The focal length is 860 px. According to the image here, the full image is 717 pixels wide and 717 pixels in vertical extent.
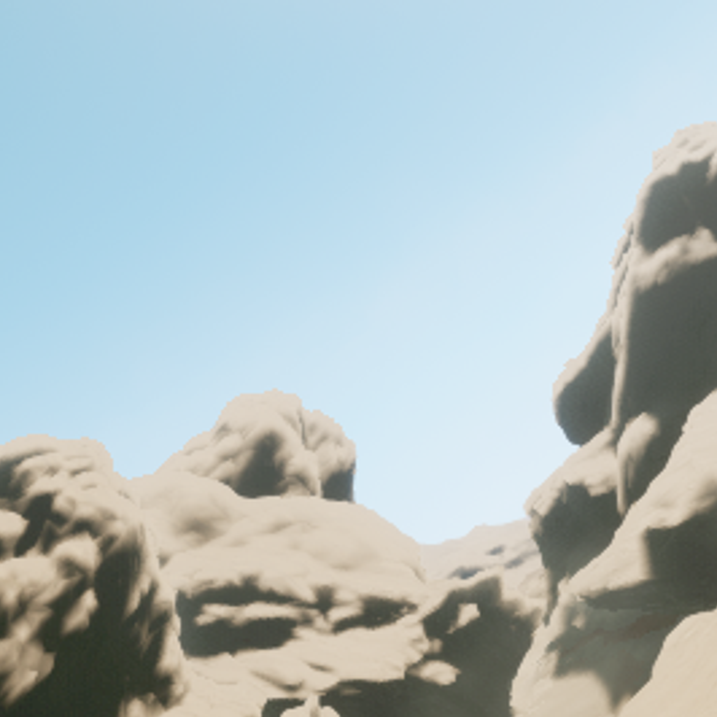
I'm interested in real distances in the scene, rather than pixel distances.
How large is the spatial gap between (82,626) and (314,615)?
26.6 m

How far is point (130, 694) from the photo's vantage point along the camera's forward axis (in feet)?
152

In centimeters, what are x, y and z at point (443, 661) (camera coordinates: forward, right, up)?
(6453, 678, -2121)

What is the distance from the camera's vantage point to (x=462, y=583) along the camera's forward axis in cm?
6869

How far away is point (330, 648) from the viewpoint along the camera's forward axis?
216 feet

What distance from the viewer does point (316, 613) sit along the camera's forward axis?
6938cm

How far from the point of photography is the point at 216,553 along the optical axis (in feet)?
255

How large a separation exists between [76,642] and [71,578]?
10.0ft

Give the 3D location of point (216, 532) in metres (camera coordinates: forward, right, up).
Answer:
(81.15, -11.20, -14.48)

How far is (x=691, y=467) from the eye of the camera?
73074 mm

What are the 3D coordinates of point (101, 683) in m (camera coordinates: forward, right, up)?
(45.64, -11.28, -14.75)

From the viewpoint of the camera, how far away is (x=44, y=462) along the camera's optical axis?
172 feet

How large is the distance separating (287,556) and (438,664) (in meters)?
16.0

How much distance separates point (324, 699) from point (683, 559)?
31.1 metres

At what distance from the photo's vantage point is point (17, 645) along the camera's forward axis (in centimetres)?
4356

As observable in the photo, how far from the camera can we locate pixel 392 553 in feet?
244
